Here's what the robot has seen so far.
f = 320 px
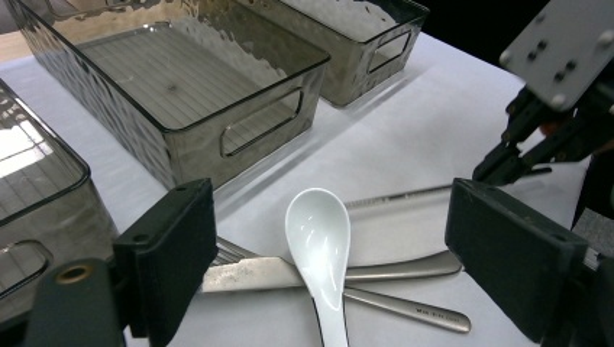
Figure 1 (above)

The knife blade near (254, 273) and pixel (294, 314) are 37 mm apart.
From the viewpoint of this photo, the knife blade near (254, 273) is 194 mm away.
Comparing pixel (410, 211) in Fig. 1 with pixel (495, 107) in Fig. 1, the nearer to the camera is pixel (410, 211) in Fig. 1.
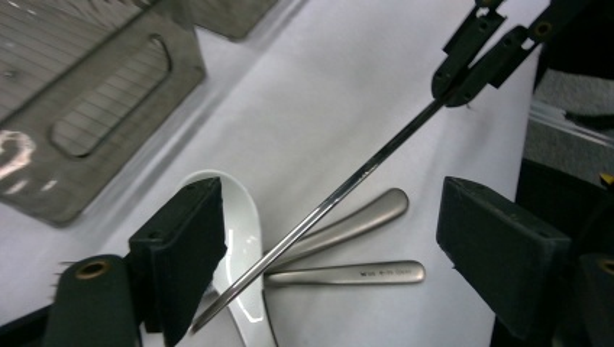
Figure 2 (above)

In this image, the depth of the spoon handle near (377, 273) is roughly 179 mm.
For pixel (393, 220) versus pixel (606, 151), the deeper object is pixel (606, 151).
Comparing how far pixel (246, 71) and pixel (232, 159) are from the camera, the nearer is pixel (232, 159).
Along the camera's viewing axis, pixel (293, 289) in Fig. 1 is 208 mm out.
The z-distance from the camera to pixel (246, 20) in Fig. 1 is 304 mm.
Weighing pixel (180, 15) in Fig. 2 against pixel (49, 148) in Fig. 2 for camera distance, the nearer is pixel (49, 148) in Fig. 2.
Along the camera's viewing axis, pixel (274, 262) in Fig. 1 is 202 mm out.
